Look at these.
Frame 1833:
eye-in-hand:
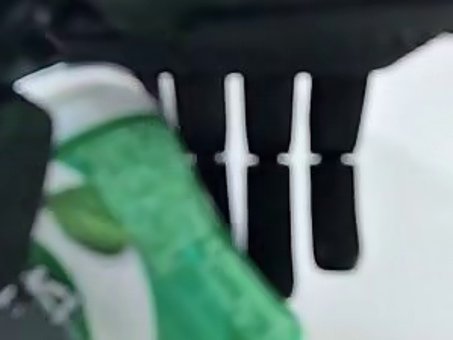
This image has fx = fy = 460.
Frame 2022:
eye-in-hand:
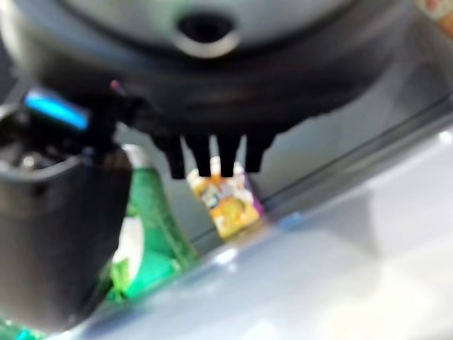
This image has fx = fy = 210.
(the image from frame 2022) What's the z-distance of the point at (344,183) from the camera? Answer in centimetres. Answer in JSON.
{"result_cm": 7}
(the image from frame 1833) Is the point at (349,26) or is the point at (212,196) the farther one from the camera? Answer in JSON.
{"result": "point at (212,196)"}
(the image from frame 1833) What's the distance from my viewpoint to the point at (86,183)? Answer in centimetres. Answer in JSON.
{"result_cm": 9}
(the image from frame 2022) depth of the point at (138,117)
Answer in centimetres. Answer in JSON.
{"result_cm": 6}
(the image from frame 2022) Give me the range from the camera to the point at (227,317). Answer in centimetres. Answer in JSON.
{"result_cm": 7}
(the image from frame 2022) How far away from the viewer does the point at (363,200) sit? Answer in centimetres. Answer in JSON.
{"result_cm": 6}
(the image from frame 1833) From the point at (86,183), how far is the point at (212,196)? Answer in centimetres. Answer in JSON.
{"result_cm": 5}
